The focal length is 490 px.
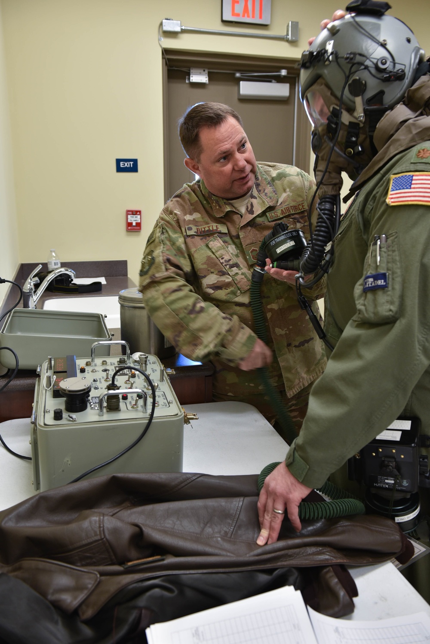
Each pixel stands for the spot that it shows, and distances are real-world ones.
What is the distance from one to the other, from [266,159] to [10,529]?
3.53 metres

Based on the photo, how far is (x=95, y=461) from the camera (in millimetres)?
1037

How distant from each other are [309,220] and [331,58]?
0.47 metres

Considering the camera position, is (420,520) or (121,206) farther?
(121,206)

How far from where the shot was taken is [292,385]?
5.44 ft

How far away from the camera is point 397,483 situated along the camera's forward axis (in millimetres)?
925

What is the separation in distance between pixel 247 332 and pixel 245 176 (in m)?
0.56

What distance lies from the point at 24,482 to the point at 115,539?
16.3 inches

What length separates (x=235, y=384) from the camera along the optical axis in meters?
1.69

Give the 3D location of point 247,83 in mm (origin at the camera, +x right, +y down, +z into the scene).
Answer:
(236, -1763, 3617)

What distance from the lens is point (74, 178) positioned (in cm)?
337

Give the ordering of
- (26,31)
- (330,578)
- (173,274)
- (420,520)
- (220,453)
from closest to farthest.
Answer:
(330,578), (420,520), (220,453), (173,274), (26,31)

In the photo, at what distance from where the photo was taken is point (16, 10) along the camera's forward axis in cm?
307

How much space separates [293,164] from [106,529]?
359 centimetres

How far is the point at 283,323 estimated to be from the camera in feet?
5.45

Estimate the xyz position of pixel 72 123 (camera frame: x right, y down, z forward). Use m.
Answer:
(-0.96, -1.34, 3.29)

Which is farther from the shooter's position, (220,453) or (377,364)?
(220,453)

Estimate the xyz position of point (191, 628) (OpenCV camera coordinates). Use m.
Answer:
(-0.03, 0.45, 0.72)

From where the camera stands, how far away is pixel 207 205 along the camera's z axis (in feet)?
5.59

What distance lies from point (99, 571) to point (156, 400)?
1.33ft

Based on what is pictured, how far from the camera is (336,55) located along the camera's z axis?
38.1 inches

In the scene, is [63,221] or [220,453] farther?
[63,221]

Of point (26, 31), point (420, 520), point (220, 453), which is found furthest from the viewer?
point (26, 31)
